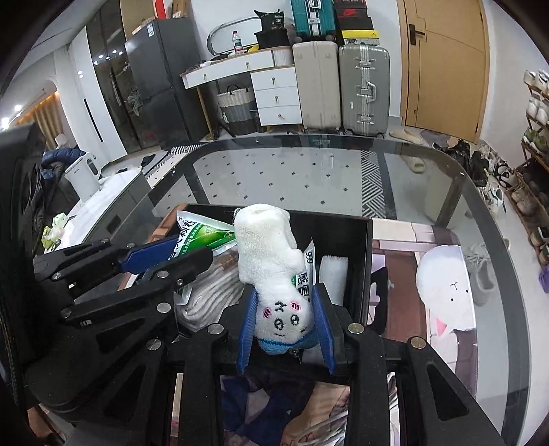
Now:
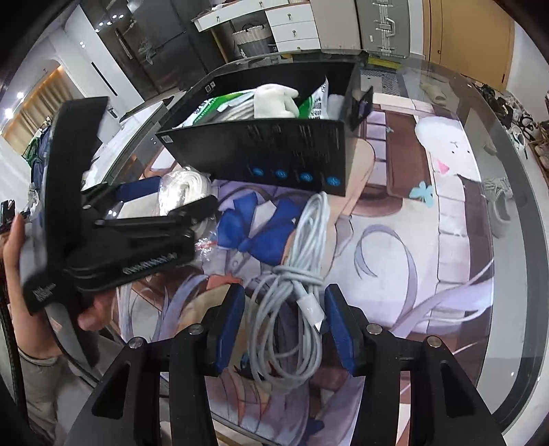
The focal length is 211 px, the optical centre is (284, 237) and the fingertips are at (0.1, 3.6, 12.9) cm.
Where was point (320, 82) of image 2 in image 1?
[305, 244]
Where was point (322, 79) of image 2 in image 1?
[308, 241]
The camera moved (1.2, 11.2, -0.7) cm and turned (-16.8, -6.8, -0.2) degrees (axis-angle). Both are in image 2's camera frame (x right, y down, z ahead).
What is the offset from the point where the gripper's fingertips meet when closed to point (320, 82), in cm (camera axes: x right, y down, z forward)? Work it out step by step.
In image 1: (305, 244)
Lens distortion: too large to triangulate
Depth ≈ 17.3 cm
Right of the camera ≈ 3.7 cm
Down from the camera ≈ -16.1 cm
From the fingertips = (right, down, depth) - fingertips = (3.7, -16.1, 17.3) - (0.1, 3.6, 12.9) = (3.6, -19.7, 4.4) cm
Between the fingers? no
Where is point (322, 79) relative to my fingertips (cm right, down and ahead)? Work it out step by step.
In image 1: (308, 241)
Lens distortion: too large to triangulate
Depth ≈ 16.9 cm
Right of the camera ≈ 3.9 cm
Down from the camera ≈ -16.3 cm
From the fingertips = (right, down, depth) - fingertips = (3.9, -16.3, 16.9) - (0.1, 3.6, 12.9) = (3.8, -19.9, 4.0) cm
Between the fingers? no
